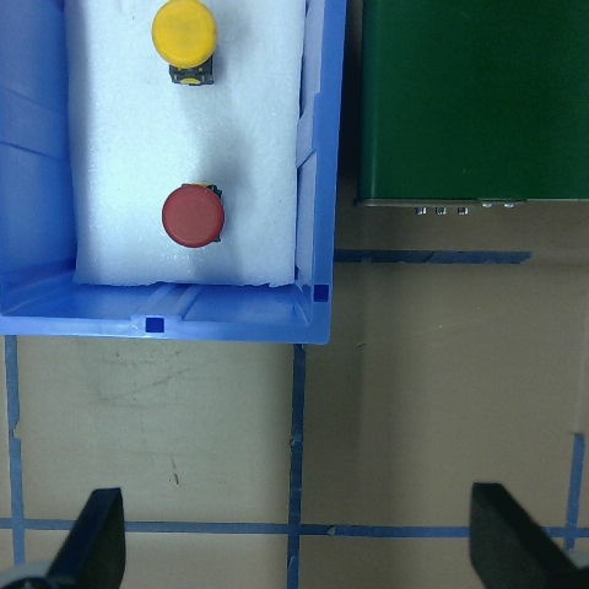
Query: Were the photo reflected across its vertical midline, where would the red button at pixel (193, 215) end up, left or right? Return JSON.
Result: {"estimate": "right"}
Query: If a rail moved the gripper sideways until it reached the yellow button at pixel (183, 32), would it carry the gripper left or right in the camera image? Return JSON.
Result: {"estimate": "left"}
